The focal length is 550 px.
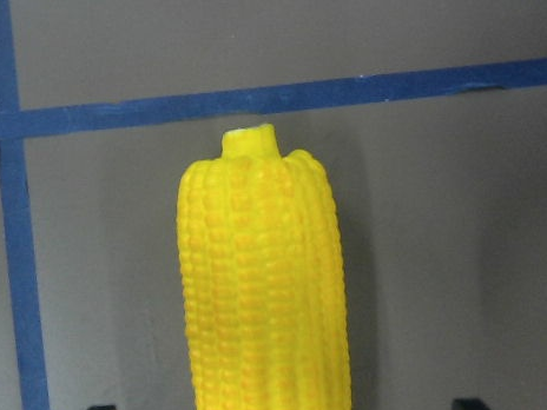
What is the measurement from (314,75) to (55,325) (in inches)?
5.14

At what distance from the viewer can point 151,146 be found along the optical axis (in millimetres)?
196

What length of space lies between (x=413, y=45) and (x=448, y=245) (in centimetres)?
7.4

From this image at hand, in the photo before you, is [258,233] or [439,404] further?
[439,404]

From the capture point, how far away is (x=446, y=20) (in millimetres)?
203

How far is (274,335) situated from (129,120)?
94 mm

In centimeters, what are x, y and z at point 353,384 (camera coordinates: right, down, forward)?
(2.9, 6.7, 20.3)

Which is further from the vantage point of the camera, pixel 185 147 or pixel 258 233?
pixel 185 147

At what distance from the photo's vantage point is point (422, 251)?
0.670 feet

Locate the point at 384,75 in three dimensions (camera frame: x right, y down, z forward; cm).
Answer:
(4.0, -4.7, 20.2)

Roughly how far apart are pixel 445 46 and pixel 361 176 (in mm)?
55

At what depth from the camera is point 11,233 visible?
193 mm

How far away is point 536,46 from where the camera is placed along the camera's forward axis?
0.674 feet

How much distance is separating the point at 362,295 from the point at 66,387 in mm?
114

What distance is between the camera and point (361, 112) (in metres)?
0.20

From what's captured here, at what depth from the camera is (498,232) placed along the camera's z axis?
0.21 m

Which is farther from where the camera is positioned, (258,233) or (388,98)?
(388,98)

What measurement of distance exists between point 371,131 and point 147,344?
113 millimetres

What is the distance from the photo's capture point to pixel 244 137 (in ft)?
0.54

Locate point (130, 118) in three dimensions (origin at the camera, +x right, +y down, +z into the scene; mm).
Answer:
(-52, -31, 195)

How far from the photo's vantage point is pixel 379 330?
0.20 metres
